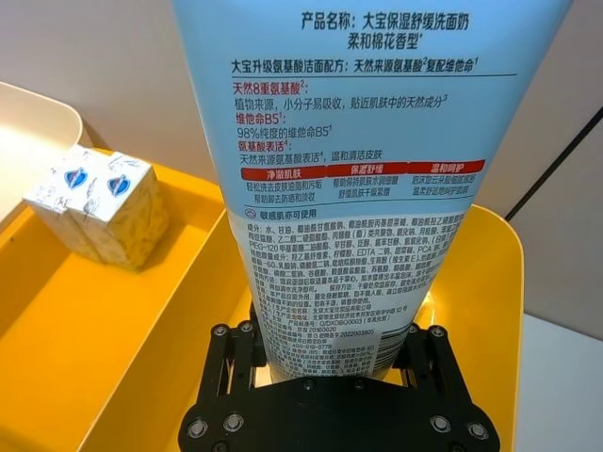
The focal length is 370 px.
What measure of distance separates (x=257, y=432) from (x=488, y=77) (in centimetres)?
10.7

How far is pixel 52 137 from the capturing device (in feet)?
1.345

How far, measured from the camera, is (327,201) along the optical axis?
8.0cm

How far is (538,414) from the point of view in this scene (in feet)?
1.021

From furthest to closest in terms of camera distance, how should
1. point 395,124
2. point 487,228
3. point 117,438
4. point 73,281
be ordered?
point 73,281
point 487,228
point 117,438
point 395,124

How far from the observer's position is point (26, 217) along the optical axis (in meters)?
0.304

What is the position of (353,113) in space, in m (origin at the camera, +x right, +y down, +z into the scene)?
(0.009, -0.021, 0.068)

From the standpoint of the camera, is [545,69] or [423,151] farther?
[545,69]

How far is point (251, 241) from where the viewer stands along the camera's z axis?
0.290 feet

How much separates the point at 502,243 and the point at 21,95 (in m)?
0.470

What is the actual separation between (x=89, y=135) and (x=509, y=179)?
0.407 meters

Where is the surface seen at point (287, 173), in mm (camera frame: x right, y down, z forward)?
(-3, -11, 75)

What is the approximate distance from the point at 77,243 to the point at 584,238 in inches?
15.74

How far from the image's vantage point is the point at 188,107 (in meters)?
0.304

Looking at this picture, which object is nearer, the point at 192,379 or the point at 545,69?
the point at 545,69

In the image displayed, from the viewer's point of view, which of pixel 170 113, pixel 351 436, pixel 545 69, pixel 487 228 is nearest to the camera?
pixel 351 436

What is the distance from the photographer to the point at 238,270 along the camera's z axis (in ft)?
1.053

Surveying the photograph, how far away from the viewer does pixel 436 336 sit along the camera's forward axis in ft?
0.474

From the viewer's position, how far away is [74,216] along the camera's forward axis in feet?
0.913

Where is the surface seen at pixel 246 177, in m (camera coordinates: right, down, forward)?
(-0.012, -0.010, 0.076)

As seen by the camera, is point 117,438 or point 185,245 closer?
point 117,438

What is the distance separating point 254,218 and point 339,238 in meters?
0.020

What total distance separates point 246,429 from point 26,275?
0.309 m
